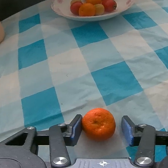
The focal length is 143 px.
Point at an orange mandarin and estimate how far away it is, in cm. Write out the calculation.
Position in the image: (98, 123)
Opposite edges: (82, 126), (115, 122)
Size in the image = √((115 - 82)² + (126 - 122)²) = 33 px
Real size ≈ 3.2 cm
Distance from the camera = focal length · real size / size in the image = 143 · 3.2 / 33 = 13.9 cm
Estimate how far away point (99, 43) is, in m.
0.232
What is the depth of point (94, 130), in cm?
12.8
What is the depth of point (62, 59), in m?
0.217
